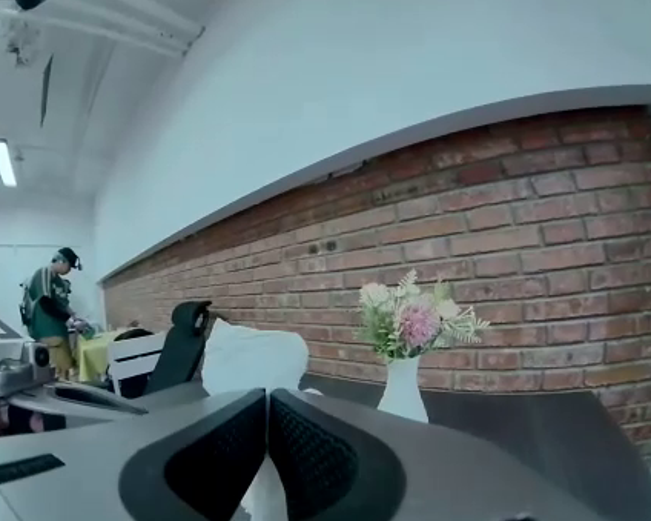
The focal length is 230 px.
How far off is the spot at (462, 292) from whoever took this picture in m? Approx. 0.58 meters
I want the depth gap: how far behind the spot at (123, 231) is the spot at (94, 283) in m? Approx. 1.04 meters
Please report how much more distance separates the camera from the spot at (123, 317) than from the spot at (406, 288). [m] Approx. 1.77 meters
I'd like the distance from the camera to the spot at (145, 166). [m] Approx. 1.39 meters
How far does the camera sit from the spot at (155, 280) in m? Approx. 1.52 meters
